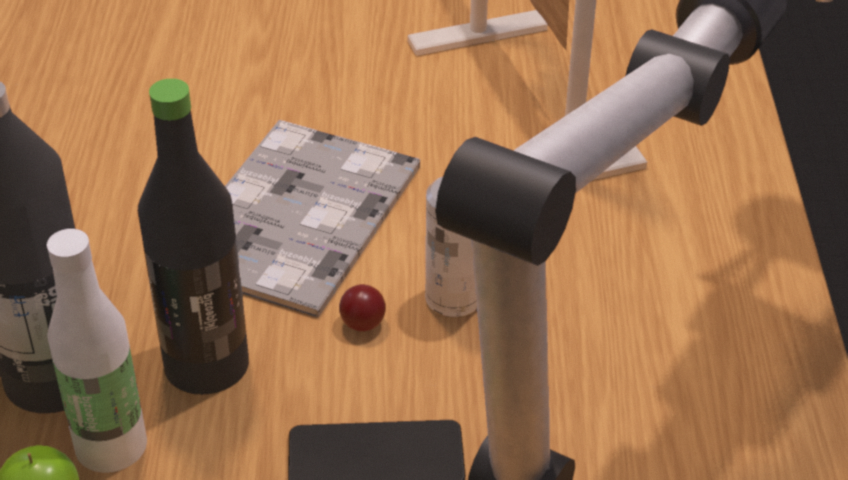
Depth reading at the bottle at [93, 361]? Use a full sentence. The distance from the camera to the bottle at [93, 361] is 1.12m.
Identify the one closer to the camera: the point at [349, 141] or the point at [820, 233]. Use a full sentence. Between the point at [349, 141] and the point at [820, 233], the one closer to the camera is the point at [349, 141].
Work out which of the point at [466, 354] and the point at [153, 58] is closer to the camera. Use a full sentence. Of the point at [466, 354] and the point at [153, 58], nearest the camera position is the point at [466, 354].
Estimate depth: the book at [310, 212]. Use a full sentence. Along the camera's viewing axis, the book at [310, 212] is 1.44m out.
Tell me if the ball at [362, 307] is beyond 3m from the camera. No.
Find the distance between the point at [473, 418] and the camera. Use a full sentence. The distance between the lens and the point at [473, 418] is 1.26m.
